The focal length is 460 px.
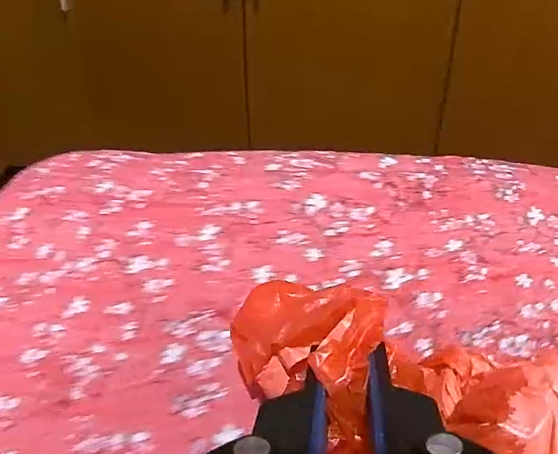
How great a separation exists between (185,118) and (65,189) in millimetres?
704

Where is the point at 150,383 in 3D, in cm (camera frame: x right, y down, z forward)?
(-5.5, 6.3, 17.7)

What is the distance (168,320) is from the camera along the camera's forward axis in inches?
7.96

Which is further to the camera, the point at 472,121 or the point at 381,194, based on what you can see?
the point at 472,121

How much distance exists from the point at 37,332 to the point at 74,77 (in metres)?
0.904

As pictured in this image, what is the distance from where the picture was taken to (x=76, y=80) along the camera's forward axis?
0.939m

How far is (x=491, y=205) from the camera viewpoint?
0.819 ft

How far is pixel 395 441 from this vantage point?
3.06 inches

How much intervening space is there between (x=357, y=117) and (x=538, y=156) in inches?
15.02

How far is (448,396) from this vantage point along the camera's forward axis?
11.8 cm

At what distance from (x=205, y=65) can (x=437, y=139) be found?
0.480 metres

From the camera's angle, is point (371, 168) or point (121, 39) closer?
point (371, 168)

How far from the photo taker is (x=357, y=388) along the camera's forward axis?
0.348 feet

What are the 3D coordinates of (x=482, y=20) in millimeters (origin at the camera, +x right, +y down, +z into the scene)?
(340, -365, 684)

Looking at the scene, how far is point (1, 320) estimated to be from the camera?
0.669ft

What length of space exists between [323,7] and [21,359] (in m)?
0.738

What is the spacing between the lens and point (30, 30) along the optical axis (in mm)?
876

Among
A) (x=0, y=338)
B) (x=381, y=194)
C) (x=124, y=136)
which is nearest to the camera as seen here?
(x=0, y=338)

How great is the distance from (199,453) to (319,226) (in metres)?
0.134

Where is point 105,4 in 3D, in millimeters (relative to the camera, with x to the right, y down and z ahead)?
(-367, -448, 811)

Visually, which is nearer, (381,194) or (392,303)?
(392,303)

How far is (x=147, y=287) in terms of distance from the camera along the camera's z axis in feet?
0.713

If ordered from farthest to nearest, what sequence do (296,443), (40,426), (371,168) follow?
(371,168) → (40,426) → (296,443)
